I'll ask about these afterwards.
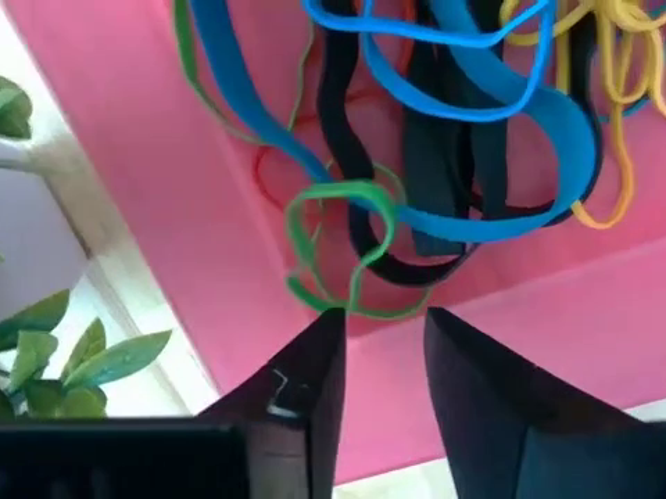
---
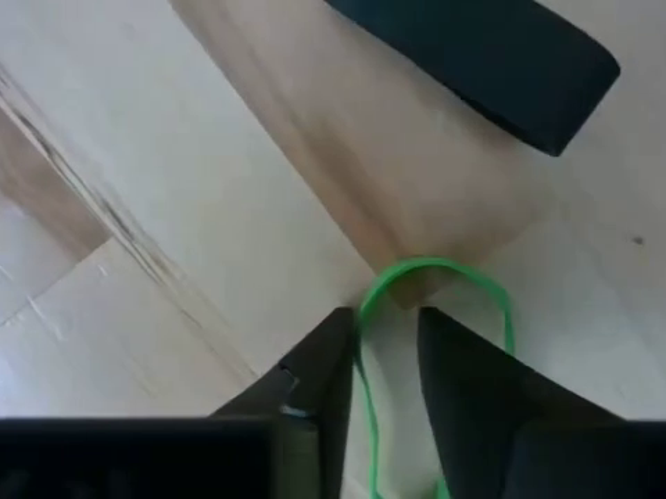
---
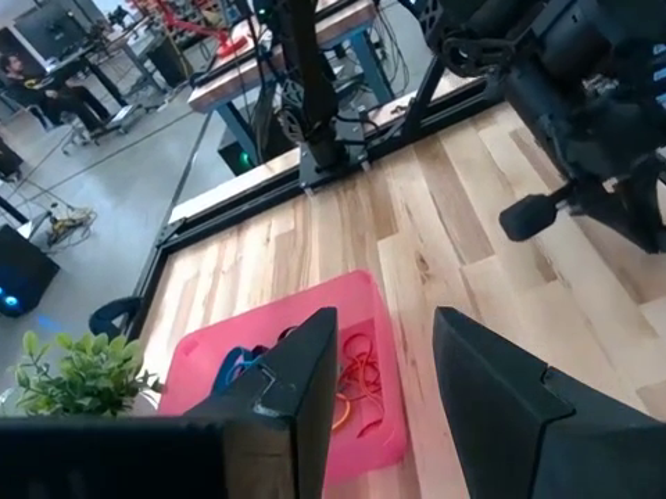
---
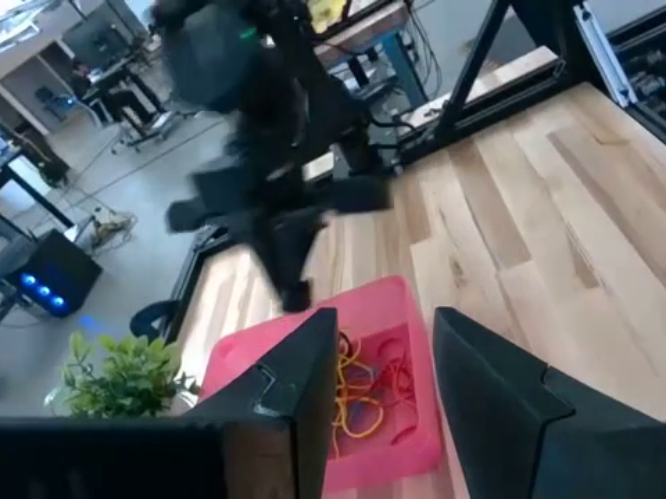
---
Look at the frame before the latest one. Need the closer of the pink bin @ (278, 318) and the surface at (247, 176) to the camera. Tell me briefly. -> The pink bin @ (278, 318).
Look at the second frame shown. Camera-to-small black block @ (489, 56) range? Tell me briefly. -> Close to 0.079 metres.
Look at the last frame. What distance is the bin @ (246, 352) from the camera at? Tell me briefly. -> Around 0.558 metres.
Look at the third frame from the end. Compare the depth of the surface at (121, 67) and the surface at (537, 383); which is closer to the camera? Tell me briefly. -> The surface at (537, 383) is closest.
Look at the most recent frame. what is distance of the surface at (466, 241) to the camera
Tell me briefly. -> It's roughly 0.547 metres from the lens.
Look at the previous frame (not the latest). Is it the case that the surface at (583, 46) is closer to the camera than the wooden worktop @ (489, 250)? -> Yep
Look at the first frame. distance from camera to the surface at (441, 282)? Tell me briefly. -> Somewhere near 0.174 metres.
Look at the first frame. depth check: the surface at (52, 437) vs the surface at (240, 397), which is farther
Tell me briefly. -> The surface at (240, 397) is more distant.
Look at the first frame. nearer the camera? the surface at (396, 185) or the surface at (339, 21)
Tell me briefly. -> The surface at (339, 21), I think.
